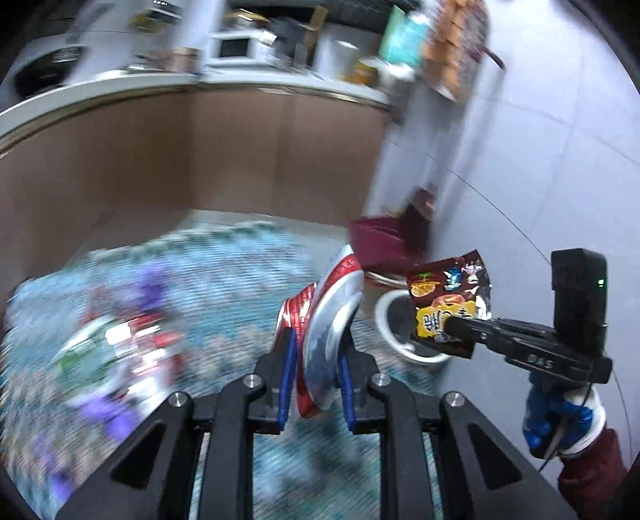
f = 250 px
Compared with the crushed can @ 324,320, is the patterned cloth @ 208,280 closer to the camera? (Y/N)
N
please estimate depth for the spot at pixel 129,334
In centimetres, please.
It's 20.2 centimetres away.
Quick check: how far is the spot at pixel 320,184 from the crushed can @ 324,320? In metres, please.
Around 1.124 metres.
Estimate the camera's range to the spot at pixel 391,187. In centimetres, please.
95.8 centimetres from the camera.
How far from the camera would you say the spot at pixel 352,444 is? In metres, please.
0.201 metres, roughly.
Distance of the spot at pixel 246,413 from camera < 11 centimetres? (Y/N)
Y
